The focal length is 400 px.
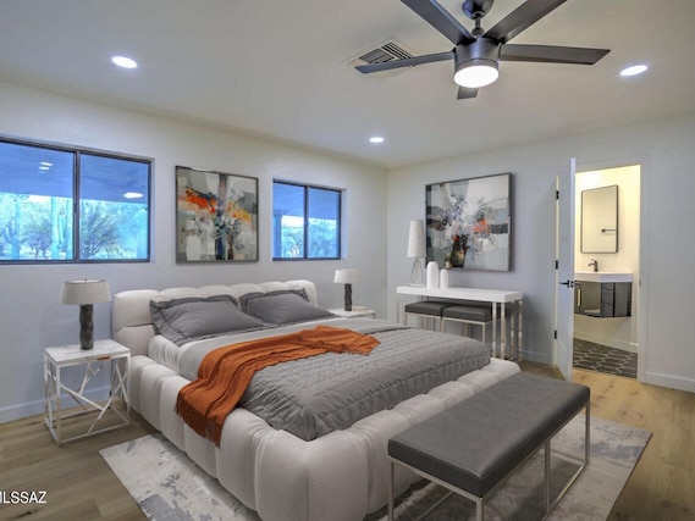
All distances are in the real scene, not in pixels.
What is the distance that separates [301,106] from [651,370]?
4.05 m

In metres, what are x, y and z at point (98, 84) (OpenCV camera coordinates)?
(-1.85, -1.31, 2.90)

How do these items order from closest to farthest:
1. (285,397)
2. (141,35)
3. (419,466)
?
(419,466)
(285,397)
(141,35)

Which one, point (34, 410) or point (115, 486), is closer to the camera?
point (115, 486)

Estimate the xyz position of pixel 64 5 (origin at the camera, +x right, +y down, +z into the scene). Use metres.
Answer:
(-1.44, -1.30, 1.98)

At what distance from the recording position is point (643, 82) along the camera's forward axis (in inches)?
118

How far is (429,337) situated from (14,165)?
3.40 m

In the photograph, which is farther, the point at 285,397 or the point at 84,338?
the point at 84,338

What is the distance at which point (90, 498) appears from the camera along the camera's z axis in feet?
6.55

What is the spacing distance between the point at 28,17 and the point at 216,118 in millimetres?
1685

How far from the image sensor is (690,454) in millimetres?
2560

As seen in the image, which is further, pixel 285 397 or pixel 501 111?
pixel 501 111

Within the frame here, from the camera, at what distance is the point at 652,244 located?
12.6ft

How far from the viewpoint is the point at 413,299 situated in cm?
562

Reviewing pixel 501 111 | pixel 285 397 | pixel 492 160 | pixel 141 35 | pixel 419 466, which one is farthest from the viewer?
pixel 492 160

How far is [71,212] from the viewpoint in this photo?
3.18 m

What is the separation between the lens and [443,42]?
240 centimetres

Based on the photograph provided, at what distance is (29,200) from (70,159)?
0.45 meters

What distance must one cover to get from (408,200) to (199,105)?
3.21m

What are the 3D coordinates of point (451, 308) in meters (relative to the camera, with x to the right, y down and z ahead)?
(1.18, 0.54, 4.59)

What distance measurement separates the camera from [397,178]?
584 centimetres

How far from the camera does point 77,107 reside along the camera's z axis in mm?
3122

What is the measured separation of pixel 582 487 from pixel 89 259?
3767mm
